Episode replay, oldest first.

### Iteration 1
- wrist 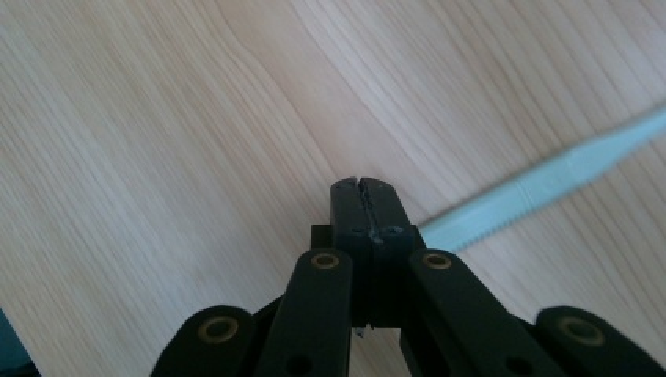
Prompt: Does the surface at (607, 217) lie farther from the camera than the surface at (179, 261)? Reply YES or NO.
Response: NO

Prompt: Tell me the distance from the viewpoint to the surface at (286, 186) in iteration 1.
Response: 0.153 m


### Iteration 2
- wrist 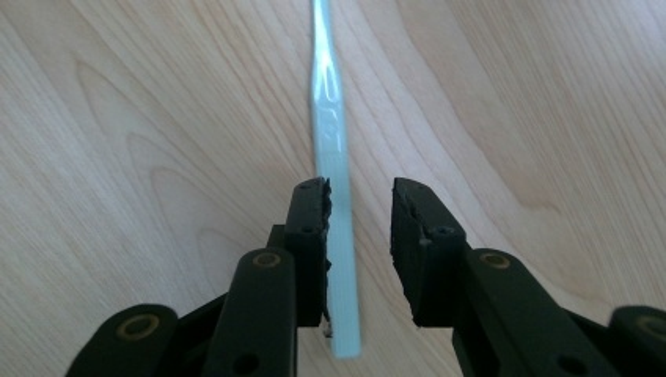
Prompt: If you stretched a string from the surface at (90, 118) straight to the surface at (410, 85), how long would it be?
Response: 0.121 m

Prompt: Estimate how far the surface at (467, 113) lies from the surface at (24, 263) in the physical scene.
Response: 0.182 m

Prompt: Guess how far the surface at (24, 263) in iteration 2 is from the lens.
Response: 0.130 m


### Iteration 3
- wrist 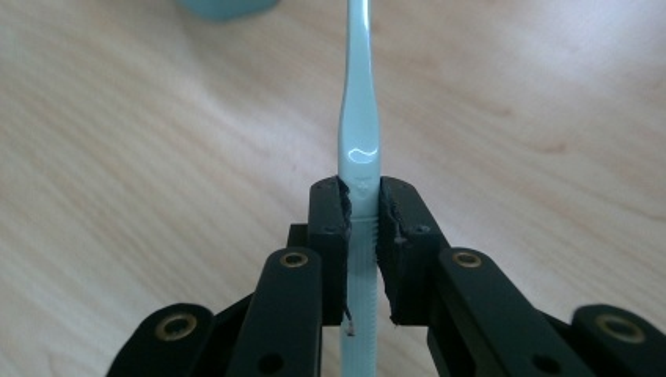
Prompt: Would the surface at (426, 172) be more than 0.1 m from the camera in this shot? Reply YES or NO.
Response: YES


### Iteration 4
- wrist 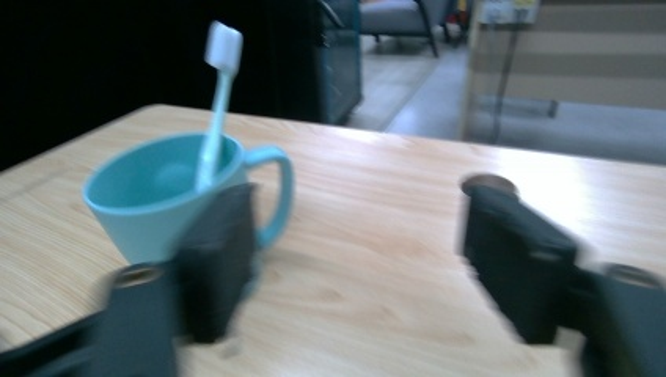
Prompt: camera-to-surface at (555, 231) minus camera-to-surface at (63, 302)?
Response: -0.179 m

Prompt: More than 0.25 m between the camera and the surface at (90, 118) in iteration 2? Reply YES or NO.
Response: NO

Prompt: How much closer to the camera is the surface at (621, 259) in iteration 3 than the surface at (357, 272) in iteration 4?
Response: 0.079 m

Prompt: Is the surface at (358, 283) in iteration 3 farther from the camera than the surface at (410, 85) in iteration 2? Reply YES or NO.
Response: NO

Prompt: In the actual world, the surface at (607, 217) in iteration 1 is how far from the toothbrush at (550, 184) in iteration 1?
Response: 0.026 m

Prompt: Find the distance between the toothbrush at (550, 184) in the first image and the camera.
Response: 0.137 m

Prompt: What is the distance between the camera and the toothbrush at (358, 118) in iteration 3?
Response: 0.095 m

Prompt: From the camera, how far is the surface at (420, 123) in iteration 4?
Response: 1.983 m

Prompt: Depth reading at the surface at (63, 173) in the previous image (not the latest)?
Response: 0.170 m

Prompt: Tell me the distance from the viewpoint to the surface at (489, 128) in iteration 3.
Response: 0.185 m

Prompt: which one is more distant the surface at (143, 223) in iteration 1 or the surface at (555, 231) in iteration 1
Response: The surface at (143, 223) in iteration 1

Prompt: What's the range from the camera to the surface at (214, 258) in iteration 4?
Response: 0.066 m

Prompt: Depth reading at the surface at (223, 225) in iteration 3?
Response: 0.165 m

